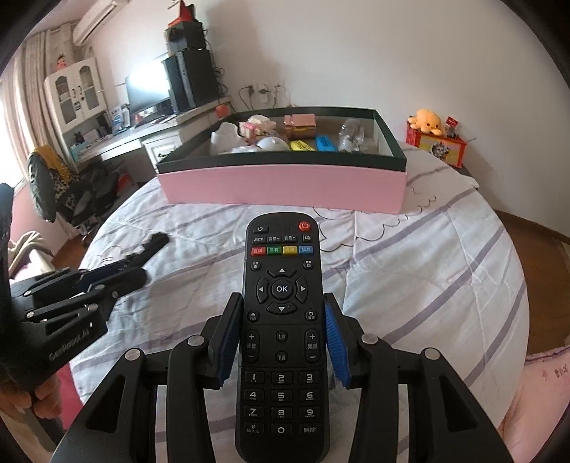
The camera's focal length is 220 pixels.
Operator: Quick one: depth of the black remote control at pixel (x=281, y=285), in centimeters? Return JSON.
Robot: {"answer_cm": 11.1}
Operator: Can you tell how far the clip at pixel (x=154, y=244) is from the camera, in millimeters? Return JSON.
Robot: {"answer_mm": 165}
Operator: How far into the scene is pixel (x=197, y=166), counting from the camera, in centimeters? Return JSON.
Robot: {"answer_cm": 21.3}
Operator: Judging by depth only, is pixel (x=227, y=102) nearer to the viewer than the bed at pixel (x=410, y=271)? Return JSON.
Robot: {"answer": false}
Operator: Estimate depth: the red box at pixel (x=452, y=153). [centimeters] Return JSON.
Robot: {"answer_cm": 80.9}
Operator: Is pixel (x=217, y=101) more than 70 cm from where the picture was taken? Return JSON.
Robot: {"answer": true}
